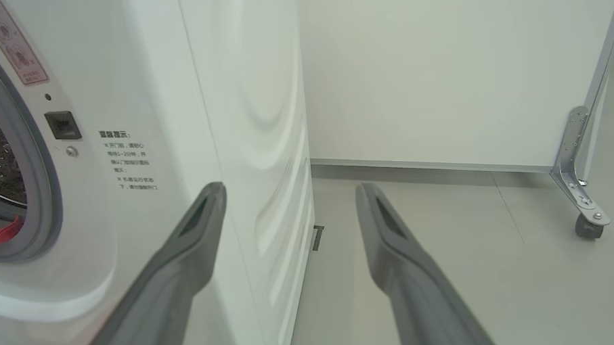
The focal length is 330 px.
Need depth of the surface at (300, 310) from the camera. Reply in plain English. In camera coordinates, the surface at (300, 310) has a depth of 62.6 centimeters.
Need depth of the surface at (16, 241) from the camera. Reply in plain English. In camera coordinates, the surface at (16, 241) has a depth of 30.9 centimeters.
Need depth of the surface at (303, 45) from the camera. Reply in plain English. In camera coordinates, the surface at (303, 45) has a depth of 78.4 centimeters.
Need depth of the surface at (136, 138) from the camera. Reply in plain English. In camera coordinates, the surface at (136, 138) has a depth of 20.4 centimeters.
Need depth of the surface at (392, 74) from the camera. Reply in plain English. In camera coordinates, the surface at (392, 74) has a depth of 78.8 centimeters.
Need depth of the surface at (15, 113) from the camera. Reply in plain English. In camera coordinates, the surface at (15, 113) has a depth of 22.8 centimeters.
